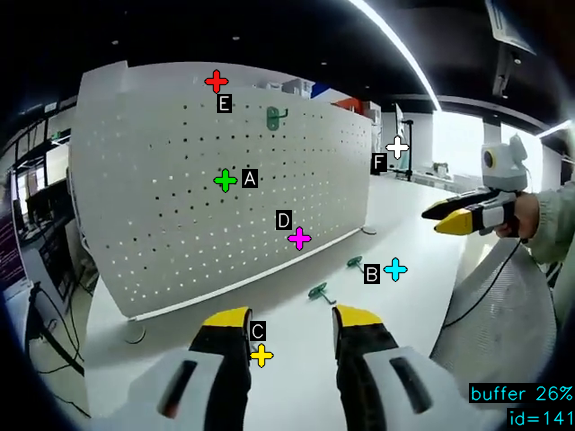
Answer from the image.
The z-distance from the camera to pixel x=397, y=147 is 4.546 m.
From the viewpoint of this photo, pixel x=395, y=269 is 0.391 m away.
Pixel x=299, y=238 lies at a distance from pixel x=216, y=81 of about 2.960 m.
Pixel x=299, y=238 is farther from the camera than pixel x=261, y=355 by 0.222 m.
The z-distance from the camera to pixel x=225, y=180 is 0.286 m.
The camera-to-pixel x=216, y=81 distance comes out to 2.154 m.
